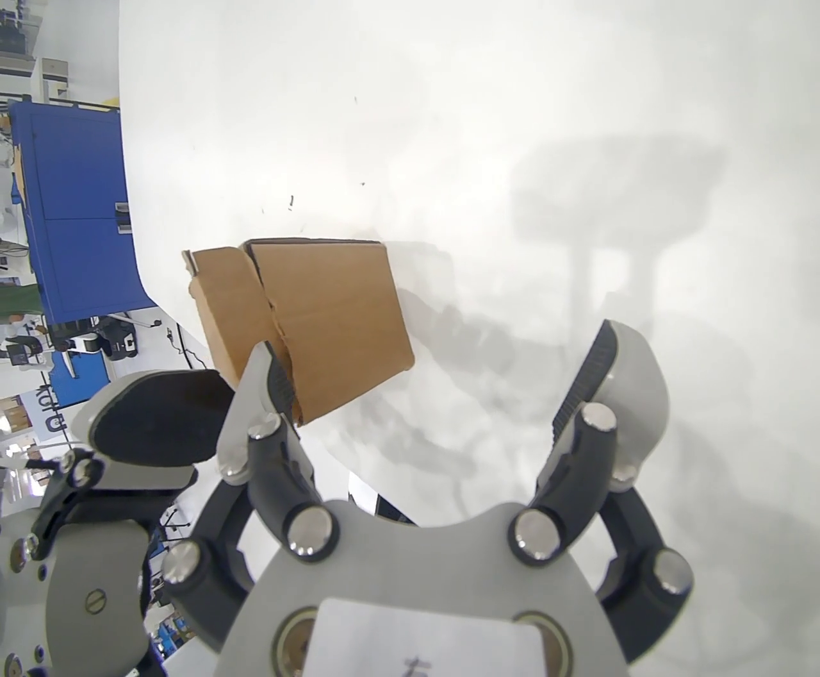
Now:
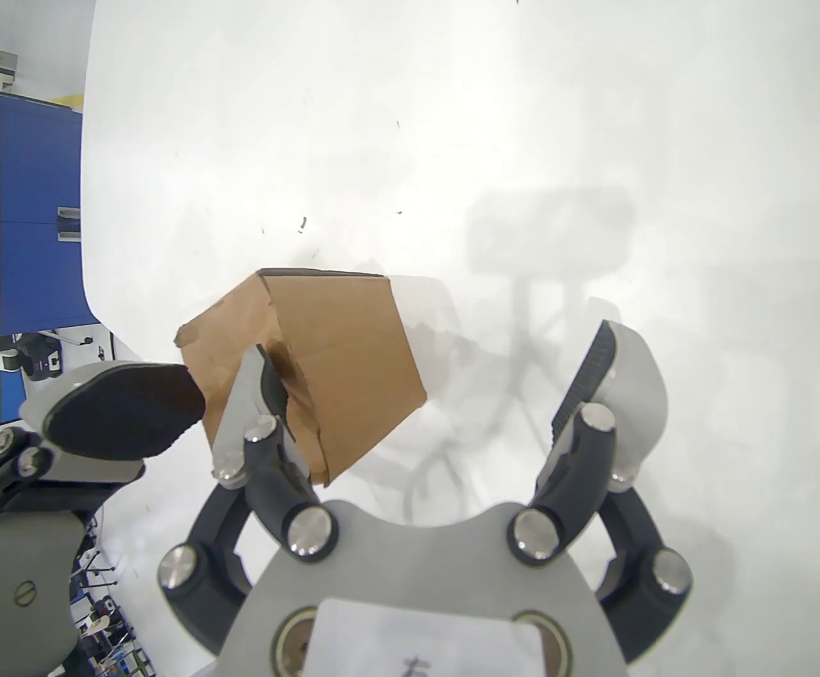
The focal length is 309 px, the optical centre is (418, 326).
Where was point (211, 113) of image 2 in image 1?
[217, 107]
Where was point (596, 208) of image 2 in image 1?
[524, 161]
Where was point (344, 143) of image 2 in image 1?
[318, 123]
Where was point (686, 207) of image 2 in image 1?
[607, 150]
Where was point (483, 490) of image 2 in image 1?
[446, 434]
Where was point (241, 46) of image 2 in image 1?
[234, 42]
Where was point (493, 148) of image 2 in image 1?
[434, 113]
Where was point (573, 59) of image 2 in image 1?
[498, 14]
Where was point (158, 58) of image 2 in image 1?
[173, 60]
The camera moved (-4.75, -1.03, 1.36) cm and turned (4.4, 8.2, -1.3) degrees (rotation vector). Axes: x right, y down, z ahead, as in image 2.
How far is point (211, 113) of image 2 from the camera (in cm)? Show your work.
Same point in image 1: (217, 107)
Lens distortion: too large to triangulate
Estimated depth: about 23.7 cm
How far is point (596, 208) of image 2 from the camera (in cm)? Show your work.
Same point in image 1: (524, 161)
Lens distortion: small
With the camera's turn undone = (524, 161) rotated by (-4.4, -8.2, 1.3) degrees = (477, 198)
Disparity in x = 477 - 596 = -119 px
Pixels from centre = 477 - 418 = 59 px
Depth = (focal length * move right - pixels from centre * move ahead) / disparity = (309 * (-4.75) - 59 * 1.36) / (-119) = (-1467.75 - 80.24) / (-119) = -1547.99 / (-119) = 13.0 cm
